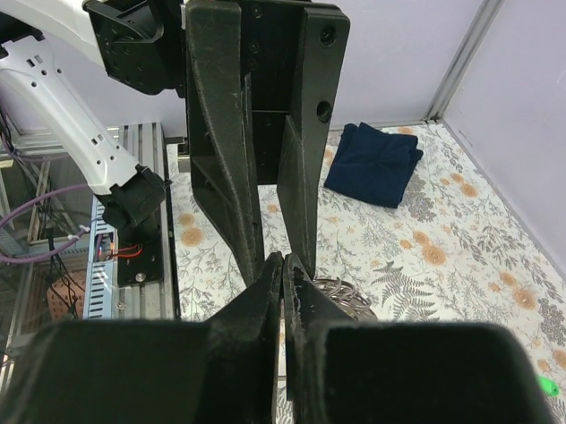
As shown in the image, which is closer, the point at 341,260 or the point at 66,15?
the point at 66,15

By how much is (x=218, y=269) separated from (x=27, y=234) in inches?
13.67

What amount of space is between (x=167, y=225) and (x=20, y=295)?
0.864 ft

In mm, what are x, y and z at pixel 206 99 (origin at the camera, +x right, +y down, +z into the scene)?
(-33, -48, 150)

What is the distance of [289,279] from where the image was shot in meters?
0.110

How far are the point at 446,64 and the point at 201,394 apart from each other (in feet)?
3.311

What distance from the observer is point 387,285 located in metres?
0.609

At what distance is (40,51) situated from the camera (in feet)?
1.315

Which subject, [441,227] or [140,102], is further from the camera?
[140,102]

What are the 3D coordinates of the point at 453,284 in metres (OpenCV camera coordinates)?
(0.308, 0.130, 0.625)

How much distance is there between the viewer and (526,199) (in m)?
0.746

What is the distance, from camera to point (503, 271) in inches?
25.77

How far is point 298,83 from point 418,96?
87.5cm

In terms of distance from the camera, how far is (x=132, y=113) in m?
0.773

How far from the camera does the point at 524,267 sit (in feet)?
2.185

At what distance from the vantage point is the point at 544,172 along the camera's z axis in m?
0.699

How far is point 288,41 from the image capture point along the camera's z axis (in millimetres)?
162

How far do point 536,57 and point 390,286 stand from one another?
0.544 metres

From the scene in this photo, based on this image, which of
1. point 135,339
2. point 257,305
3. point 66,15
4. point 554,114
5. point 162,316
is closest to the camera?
point 135,339

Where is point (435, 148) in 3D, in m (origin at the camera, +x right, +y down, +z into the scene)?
(0.378, -0.158, 0.862)

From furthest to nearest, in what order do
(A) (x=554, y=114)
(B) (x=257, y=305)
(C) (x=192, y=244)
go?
(A) (x=554, y=114), (C) (x=192, y=244), (B) (x=257, y=305)

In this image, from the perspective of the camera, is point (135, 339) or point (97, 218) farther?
point (97, 218)

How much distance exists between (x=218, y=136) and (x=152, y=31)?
14.3 cm
